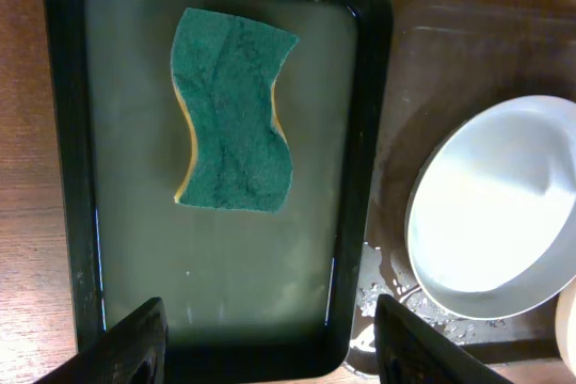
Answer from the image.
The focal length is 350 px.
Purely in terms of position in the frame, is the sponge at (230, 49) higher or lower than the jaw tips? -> higher
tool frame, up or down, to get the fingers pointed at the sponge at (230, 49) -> up
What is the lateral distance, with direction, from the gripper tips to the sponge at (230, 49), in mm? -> left: 24
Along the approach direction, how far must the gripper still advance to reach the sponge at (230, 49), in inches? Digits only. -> 5.7
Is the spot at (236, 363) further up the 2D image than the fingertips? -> no
